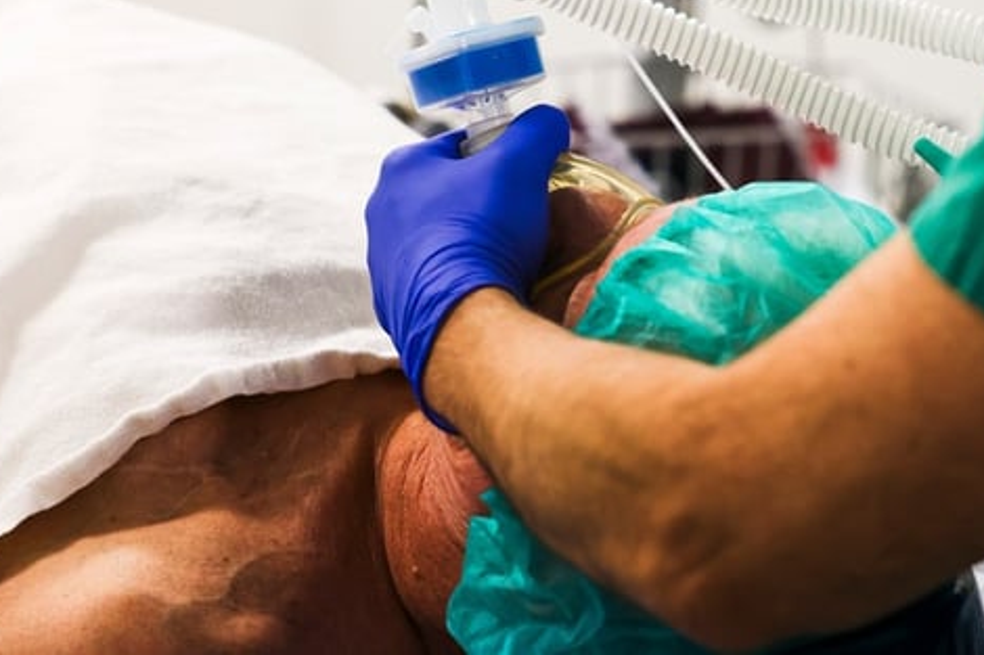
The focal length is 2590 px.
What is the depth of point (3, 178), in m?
1.422
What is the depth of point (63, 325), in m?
1.348
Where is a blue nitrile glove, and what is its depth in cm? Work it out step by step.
Position in the image: (459, 229)
Endpoints: (392, 342), (539, 107)
Size in pixels = sqrt((539 - 392)**2 + (342 - 107)**2) = 277 px
Real size ~ 12.5 cm
Distance = focal length * real size / size in pixels = 2590 * 12.5 / 277 = 116.9 cm
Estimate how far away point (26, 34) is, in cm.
155.0
